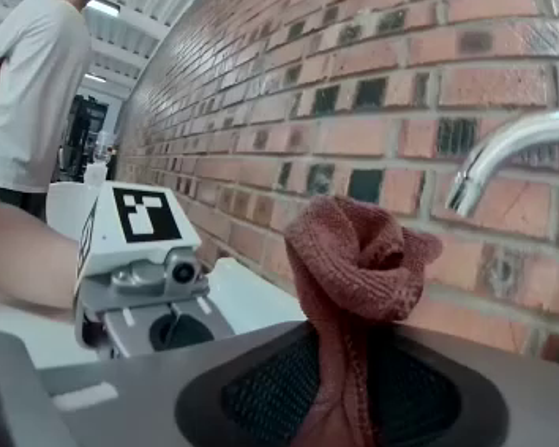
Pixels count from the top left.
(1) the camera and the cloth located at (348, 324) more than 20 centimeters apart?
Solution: nope
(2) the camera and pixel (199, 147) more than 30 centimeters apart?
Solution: yep
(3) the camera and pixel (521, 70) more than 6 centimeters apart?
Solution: yep
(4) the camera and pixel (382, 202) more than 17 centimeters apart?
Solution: yep
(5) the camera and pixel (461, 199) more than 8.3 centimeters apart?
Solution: yep
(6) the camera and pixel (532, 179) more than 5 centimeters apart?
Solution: yep
